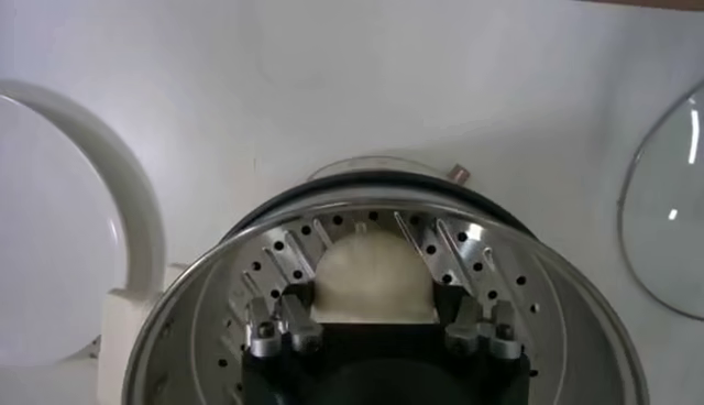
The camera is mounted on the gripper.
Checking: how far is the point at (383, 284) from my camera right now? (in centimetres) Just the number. 22.4
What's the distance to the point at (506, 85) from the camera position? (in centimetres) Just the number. 36.0
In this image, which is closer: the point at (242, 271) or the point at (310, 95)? point at (242, 271)
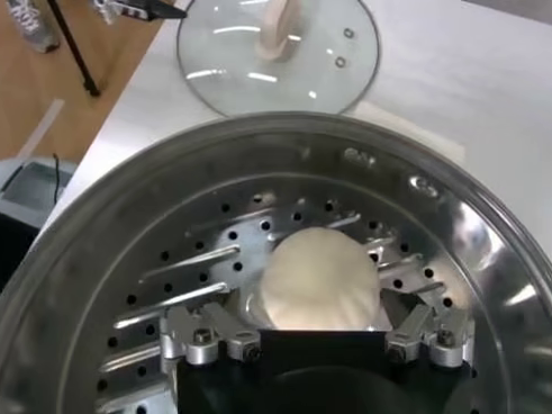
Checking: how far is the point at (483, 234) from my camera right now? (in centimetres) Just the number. 21.3
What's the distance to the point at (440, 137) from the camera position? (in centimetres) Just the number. 46.6
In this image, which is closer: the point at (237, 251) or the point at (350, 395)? point at (350, 395)
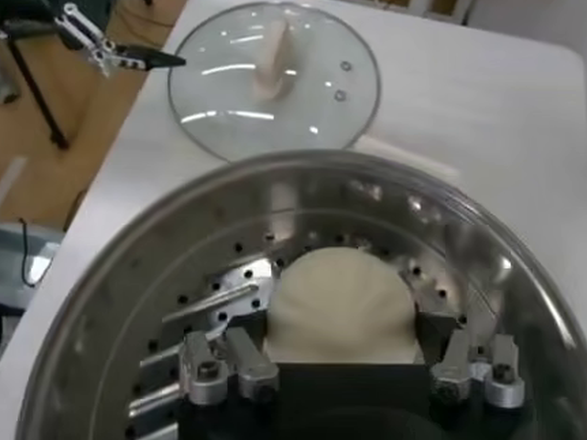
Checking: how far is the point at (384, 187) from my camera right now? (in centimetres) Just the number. 30.3
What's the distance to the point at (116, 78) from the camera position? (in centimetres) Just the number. 158.3
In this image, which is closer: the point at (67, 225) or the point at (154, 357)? point at (154, 357)
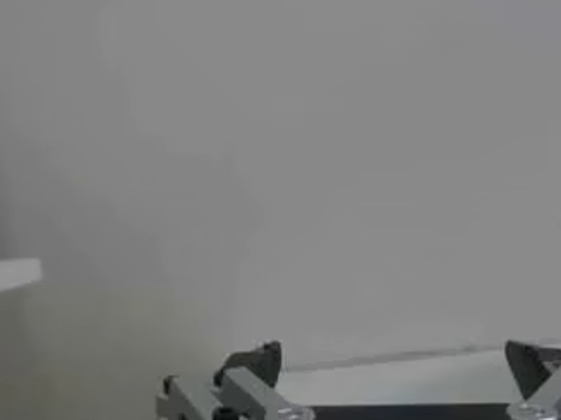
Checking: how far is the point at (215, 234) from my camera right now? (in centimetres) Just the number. 72.8
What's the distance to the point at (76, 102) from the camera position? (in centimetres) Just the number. 74.8
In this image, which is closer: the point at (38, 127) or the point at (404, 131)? point at (404, 131)
